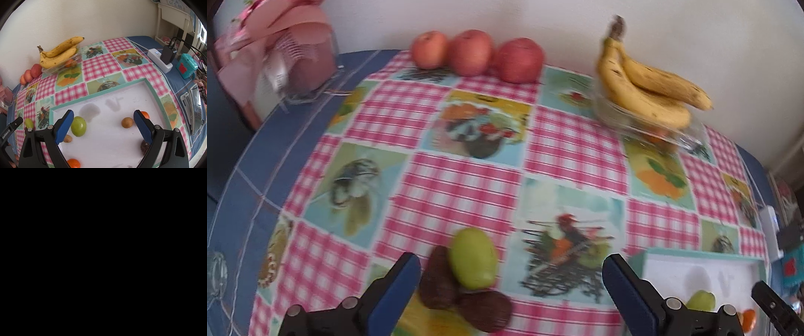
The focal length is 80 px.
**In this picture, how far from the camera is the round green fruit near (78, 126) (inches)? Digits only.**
5.9

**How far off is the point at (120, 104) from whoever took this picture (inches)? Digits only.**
7.7

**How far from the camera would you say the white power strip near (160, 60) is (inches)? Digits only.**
8.7

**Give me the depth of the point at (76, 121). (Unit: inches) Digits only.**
6.0

